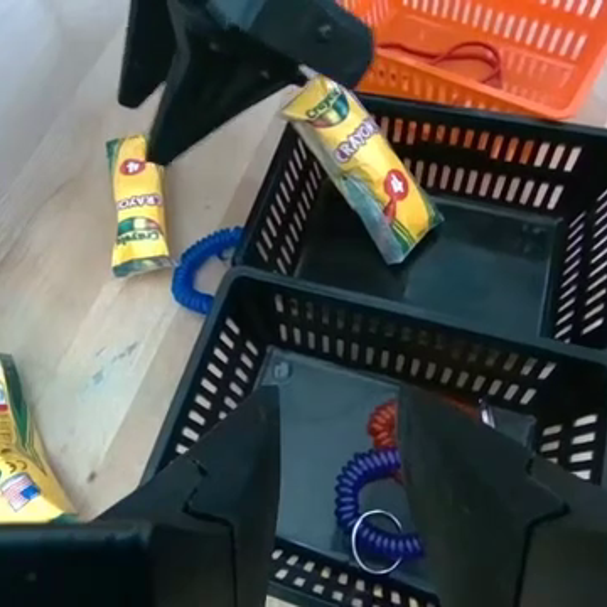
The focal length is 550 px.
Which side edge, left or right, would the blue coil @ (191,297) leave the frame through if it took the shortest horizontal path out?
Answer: Left
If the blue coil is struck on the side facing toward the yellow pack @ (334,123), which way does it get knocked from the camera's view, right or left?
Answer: Left
